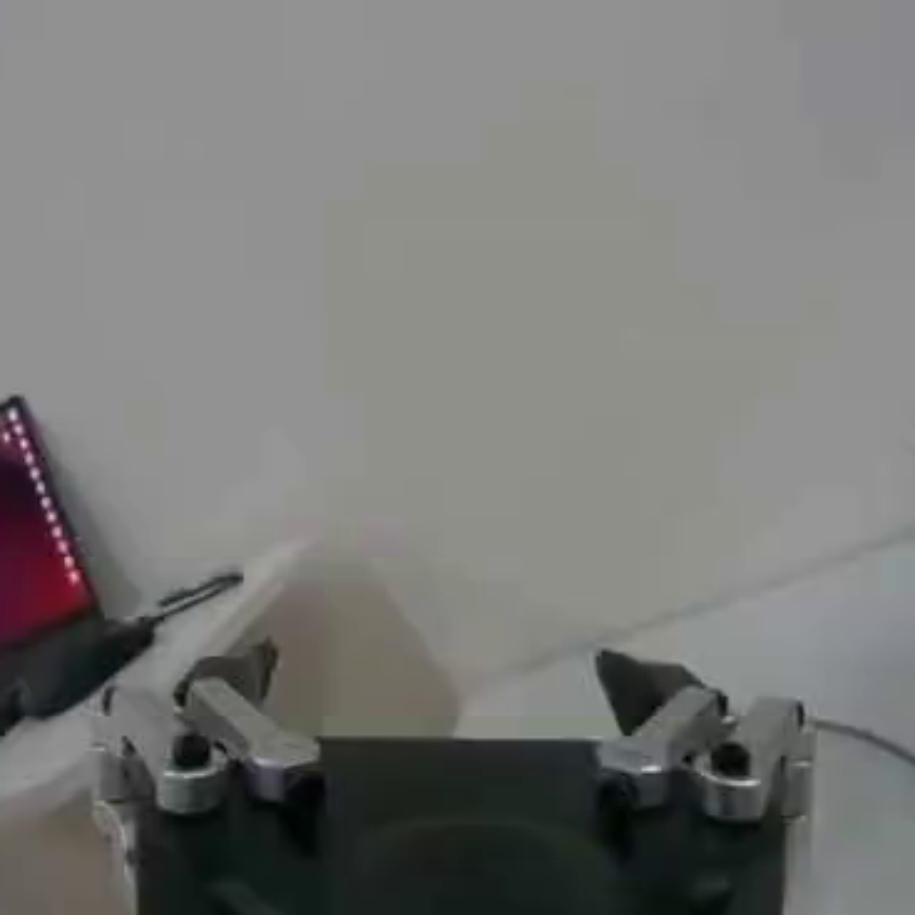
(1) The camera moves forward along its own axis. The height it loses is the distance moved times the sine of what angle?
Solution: 10°
